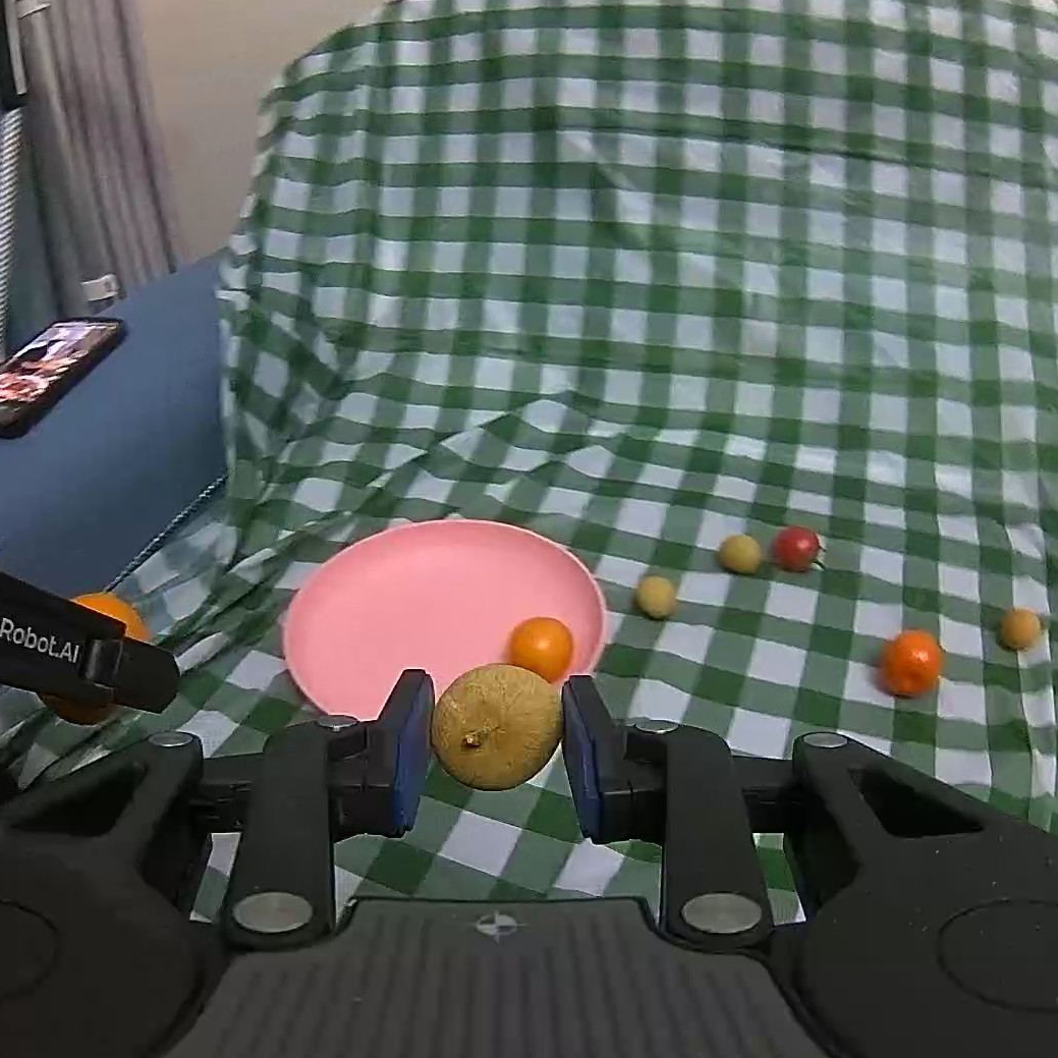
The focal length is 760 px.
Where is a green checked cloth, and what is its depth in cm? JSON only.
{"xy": [639, 265], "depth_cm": 67.8}
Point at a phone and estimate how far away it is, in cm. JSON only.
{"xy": [68, 347], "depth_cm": 50.6}
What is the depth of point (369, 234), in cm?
71.8
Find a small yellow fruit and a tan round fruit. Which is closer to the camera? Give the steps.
Small yellow fruit: at (657, 596), depth ≈ 48.1 cm
Tan round fruit: at (498, 720), depth ≈ 12.6 cm
Comparison: 12.6 < 48.1
Closer to the camera: tan round fruit
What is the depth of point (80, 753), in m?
0.39
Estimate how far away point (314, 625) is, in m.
0.47
